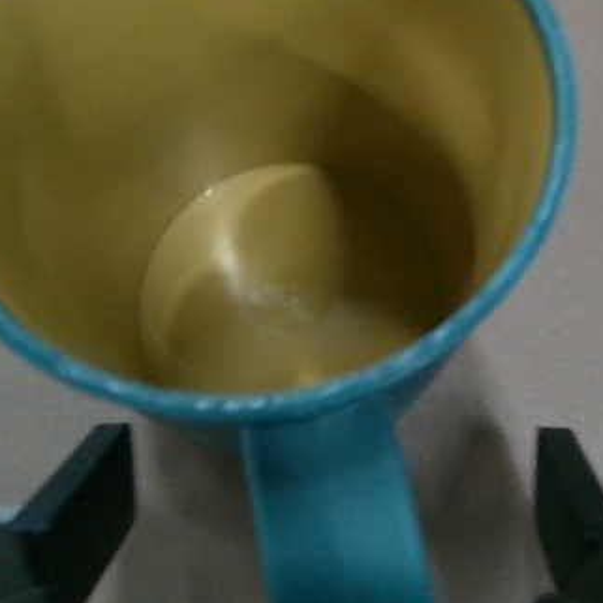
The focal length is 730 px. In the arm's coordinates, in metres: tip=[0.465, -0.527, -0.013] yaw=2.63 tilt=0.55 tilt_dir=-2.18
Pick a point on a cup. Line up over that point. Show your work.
Cup: at (339, 564)
Where the gripper would land: (334, 473)
Offset right in the picture ~ 0.001 m
Offset up in the picture ~ -0.019 m
Picture right, in the arm's axes = (cos(yaw), sin(yaw)) = (cos(2.63), sin(2.63)) = (-0.872, 0.490)
Picture up, in the arm's axes = (-sin(yaw), cos(yaw)) = (-0.490, -0.872)
Move = offset right * picture right + offset up * picture up = 0.001 * (-0.872, 0.490) + (-0.019) * (-0.490, -0.872) = (0.008, 0.017) m
New position = tip + move = (0.465, -0.527) + (0.008, 0.017) = (0.473, -0.510) m
Length of the move = sqrt(0.008**2 + 0.017**2) = 0.019 m
Lined up before the move (within 0.02 m)? 0.019 < 0.02, so yes
